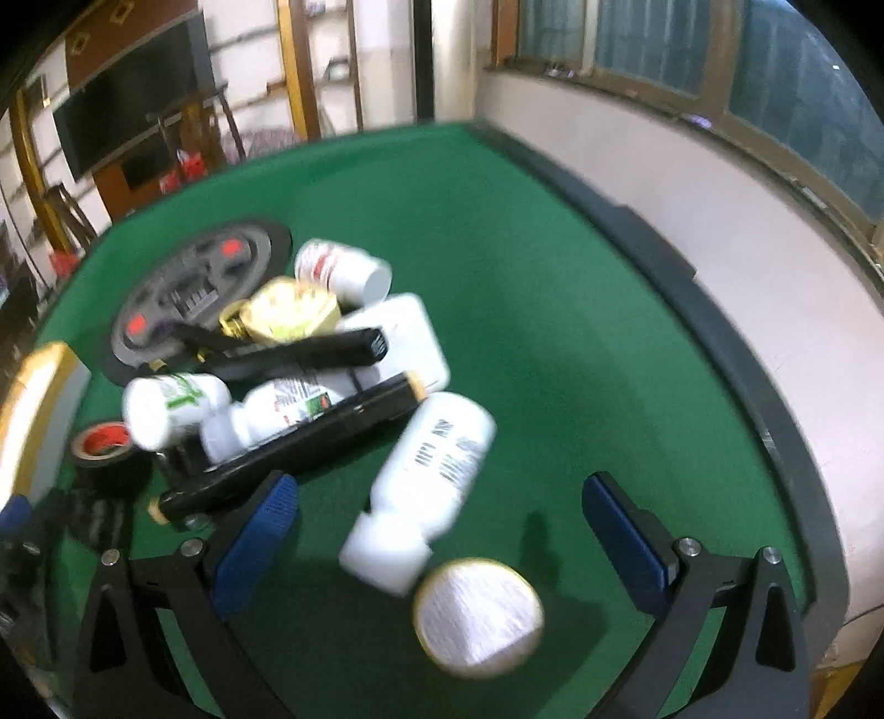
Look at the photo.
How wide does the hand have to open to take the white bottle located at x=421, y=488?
About 3.2 cm across.
